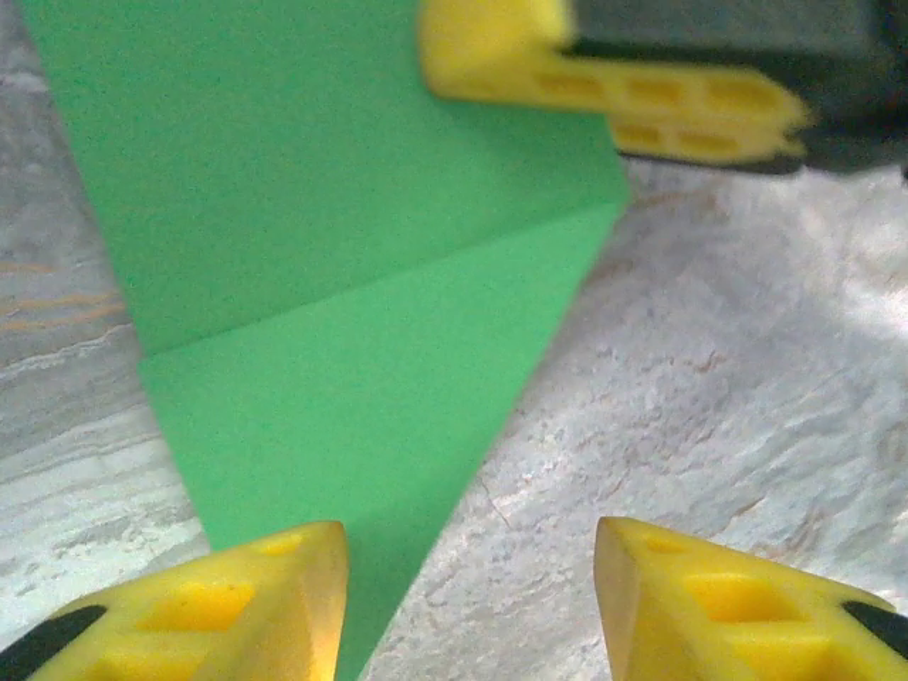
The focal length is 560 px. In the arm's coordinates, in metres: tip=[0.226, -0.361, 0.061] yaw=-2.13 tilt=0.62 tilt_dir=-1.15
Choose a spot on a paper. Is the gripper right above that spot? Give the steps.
Paper: at (351, 254)
Spot straight below the gripper: (439, 528)
Error right in the picture ≈ -0.017 m
Error up in the picture ≈ 0.052 m
Picture right, in the arm's axes = (cos(yaw), sin(yaw)) = (cos(-2.13), sin(-2.13)) = (-0.531, -0.848)
Picture up, in the arm's axes = (-sin(yaw), cos(yaw)) = (0.848, -0.531)
Move = error right * picture right + error up * picture up = -0.017 * (-0.531, -0.848) + 0.052 * (0.848, -0.531) = (0.053, -0.013) m
New position = tip + move = (0.226, -0.361) + (0.053, -0.013) = (0.279, -0.374) m
Distance to move = sqrt(0.053^2 + (-0.013)^2) = 0.055 m
Lined up (within 0.02 m)? 0.055 >= 0.02, so no
